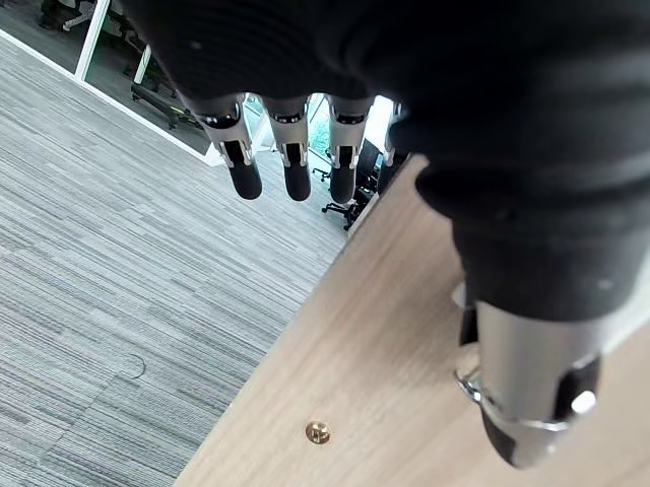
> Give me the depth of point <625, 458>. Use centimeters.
10.4
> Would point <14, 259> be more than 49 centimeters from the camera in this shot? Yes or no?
Yes.
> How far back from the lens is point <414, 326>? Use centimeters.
10.9
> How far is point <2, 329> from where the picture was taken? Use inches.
29.1
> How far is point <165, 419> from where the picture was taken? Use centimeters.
78.6
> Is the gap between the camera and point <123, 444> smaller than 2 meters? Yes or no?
Yes.
